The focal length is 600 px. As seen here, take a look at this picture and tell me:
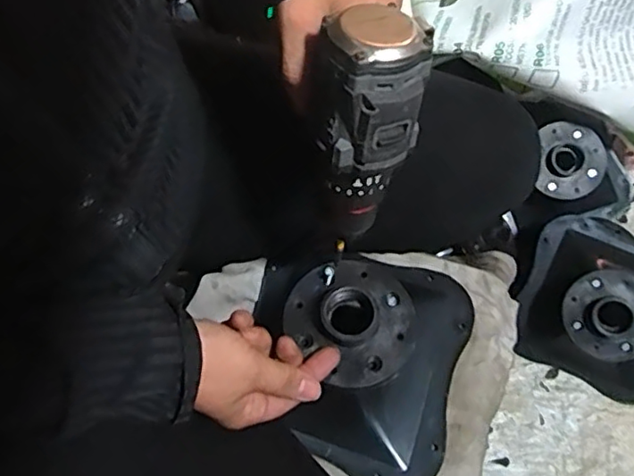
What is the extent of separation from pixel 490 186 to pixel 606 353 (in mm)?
222

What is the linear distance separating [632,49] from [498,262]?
1.121ft

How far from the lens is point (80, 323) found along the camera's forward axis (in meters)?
0.320

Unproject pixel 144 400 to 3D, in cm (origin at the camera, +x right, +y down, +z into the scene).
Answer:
(-9.5, 8.9, 33.4)

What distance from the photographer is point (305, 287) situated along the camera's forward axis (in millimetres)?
464

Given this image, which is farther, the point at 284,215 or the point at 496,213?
the point at 496,213

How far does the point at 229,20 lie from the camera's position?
427 mm

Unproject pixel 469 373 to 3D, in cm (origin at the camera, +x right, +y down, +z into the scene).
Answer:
(12.3, 11.0, 50.6)

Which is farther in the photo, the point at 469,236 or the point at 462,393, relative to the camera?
the point at 469,236

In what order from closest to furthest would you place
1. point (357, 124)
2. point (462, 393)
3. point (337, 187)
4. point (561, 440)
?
1. point (357, 124)
2. point (337, 187)
3. point (462, 393)
4. point (561, 440)

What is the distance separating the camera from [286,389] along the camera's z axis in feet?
1.288

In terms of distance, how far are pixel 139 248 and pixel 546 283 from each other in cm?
56.2

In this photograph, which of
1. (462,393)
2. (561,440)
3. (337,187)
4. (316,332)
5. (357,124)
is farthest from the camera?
(561,440)

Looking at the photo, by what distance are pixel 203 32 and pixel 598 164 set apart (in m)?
0.549

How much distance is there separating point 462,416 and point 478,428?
0.057 feet

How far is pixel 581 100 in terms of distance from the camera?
682 mm

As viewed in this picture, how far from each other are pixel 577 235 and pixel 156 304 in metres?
0.577

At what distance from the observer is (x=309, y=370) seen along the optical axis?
0.415 metres

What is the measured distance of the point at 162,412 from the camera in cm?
34.3

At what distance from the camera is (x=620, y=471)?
70.1 cm

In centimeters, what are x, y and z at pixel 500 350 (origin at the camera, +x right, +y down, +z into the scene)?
(15.7, 9.5, 53.2)

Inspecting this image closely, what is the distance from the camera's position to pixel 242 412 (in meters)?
0.379

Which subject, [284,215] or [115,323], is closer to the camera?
[115,323]
